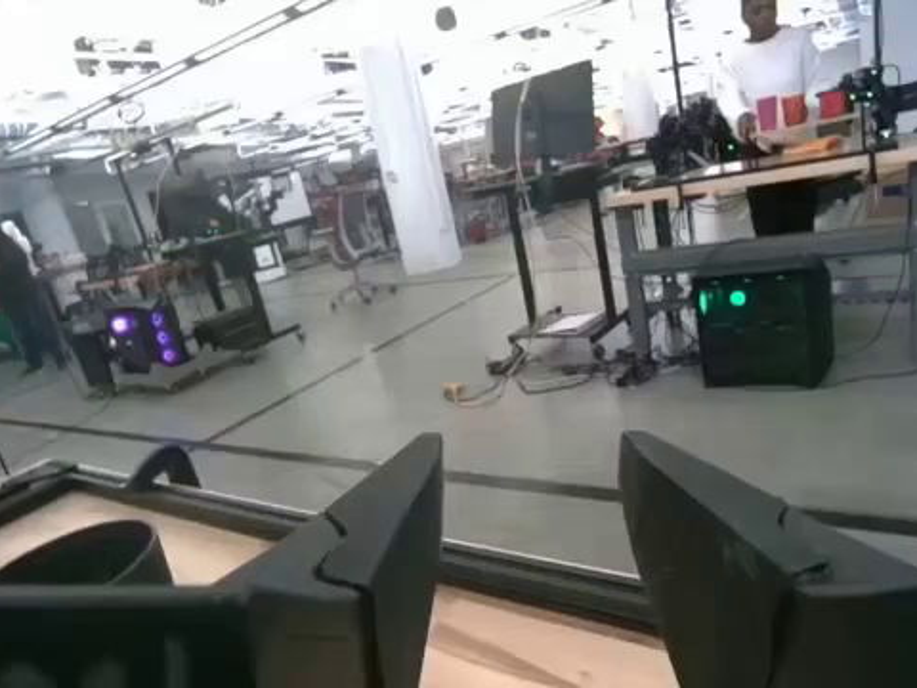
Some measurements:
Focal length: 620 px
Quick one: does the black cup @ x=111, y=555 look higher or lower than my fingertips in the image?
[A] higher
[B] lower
B
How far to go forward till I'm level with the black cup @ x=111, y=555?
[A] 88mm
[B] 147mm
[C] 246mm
B
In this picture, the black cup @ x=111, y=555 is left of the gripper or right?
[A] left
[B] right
A
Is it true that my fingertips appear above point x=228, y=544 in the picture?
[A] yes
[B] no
A
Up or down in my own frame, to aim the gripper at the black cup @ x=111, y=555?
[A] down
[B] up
A
